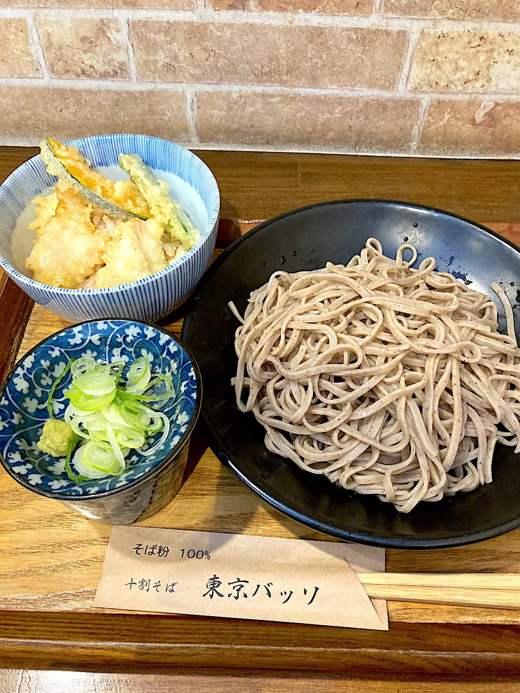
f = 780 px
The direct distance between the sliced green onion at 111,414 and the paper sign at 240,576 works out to 9.5cm.
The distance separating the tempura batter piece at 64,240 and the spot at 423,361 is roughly 19.7cm.
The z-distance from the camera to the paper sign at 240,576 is 35.6cm.
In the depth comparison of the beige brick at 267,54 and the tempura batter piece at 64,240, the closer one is the tempura batter piece.
